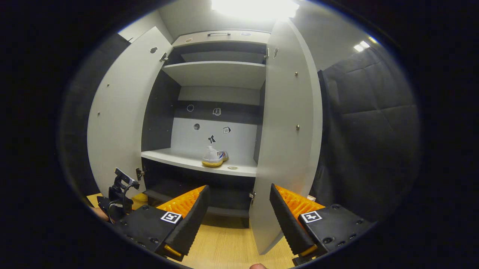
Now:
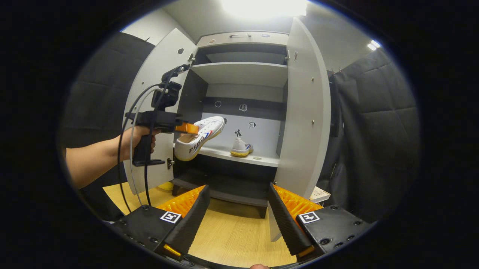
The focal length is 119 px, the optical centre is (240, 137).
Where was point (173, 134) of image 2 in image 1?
[140, 142]
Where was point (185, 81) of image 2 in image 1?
[155, 82]
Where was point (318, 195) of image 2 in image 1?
hidden
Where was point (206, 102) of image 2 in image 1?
[178, 106]
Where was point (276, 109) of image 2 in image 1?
[252, 112]
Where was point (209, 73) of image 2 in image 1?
[182, 74]
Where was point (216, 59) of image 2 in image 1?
[190, 59]
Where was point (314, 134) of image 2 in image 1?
[300, 143]
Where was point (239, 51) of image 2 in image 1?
[216, 50]
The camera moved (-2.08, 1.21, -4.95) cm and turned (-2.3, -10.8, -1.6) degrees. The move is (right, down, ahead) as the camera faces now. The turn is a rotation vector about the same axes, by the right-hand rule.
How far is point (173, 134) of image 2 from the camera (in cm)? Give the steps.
Match in image 1: (140, 142)
Lens distortion: too large to triangulate
Depth ≈ 46.0 cm
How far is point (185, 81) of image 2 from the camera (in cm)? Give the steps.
Match in image 1: (155, 82)
Lens distortion: too large to triangulate
Depth ≈ 46.7 cm
